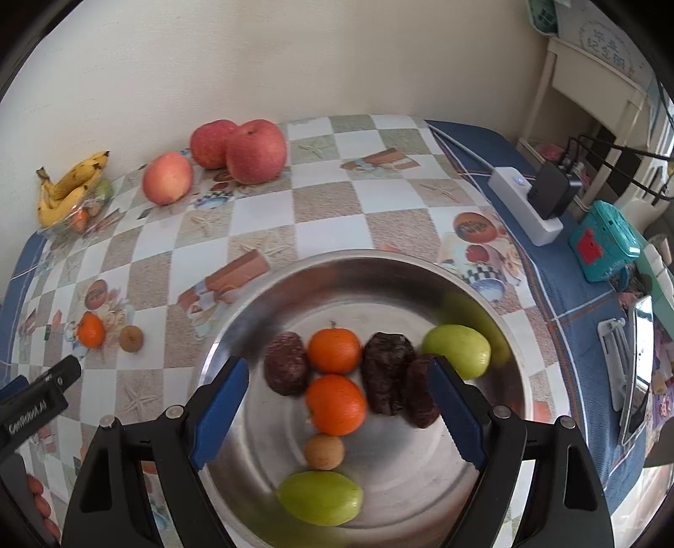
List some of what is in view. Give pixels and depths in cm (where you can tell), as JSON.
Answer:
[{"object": "steel bowl", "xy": [261, 295], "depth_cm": 17.7}, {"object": "small brown fruit", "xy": [324, 452], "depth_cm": 13.4}, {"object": "black charger", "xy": [554, 189]}, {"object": "propped screen", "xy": [636, 358]}, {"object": "teal box", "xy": [607, 240]}]

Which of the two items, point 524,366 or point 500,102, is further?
point 500,102

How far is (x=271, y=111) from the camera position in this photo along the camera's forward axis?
1.108ft

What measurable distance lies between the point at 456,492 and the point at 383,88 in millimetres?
516

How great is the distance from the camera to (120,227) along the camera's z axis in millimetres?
263

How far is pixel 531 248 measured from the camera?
9.34 inches

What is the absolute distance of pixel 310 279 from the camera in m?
0.19

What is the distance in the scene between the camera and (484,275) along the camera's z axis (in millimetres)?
212

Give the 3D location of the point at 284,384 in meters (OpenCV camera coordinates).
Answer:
(-0.032, 0.059, 0.152)

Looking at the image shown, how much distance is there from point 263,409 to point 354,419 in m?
0.07

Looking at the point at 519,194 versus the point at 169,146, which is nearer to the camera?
the point at 519,194

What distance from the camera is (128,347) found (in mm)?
173

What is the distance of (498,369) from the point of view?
15.7 cm

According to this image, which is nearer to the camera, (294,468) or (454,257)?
(294,468)

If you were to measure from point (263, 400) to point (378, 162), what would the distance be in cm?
29.7

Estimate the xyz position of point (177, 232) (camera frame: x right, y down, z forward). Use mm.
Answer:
(-177, -64, 244)

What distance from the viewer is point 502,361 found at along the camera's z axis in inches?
6.12

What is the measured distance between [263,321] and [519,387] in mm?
193
